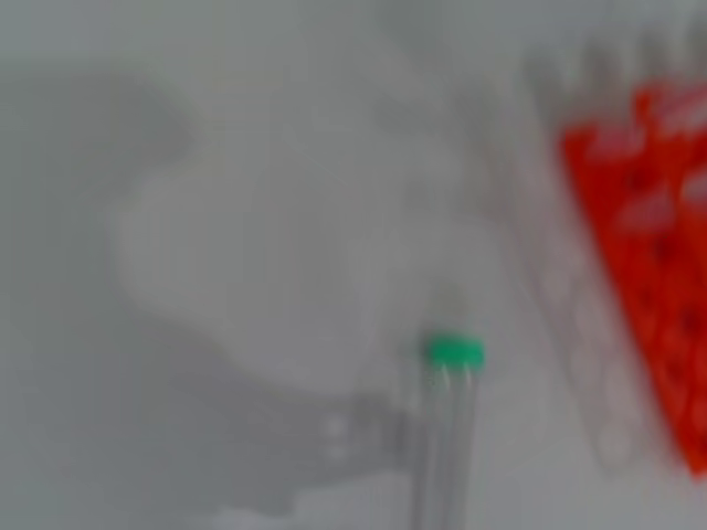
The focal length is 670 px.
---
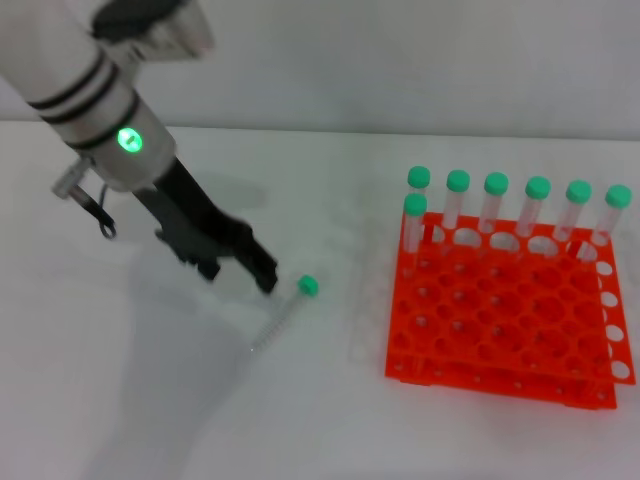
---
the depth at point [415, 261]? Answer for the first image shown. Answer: Somewhere near 0.234 m.
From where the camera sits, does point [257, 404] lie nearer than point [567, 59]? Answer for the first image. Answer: Yes.
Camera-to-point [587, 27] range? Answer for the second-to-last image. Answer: Around 0.277 m.
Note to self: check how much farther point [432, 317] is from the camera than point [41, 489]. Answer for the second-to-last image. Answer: I'd say 0.046 m.
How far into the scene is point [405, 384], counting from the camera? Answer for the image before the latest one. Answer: It's about 0.225 m away.
